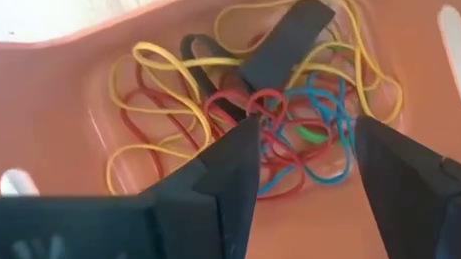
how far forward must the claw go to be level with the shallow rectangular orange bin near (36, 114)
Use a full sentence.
The along-axis distance from the fingertips to the shallow rectangular orange bin near (36, 114) works out to 4.0 centimeters.

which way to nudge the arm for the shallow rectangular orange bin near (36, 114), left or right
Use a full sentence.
To line up with the shallow rectangular orange bin near (36, 114), the gripper must shift left.

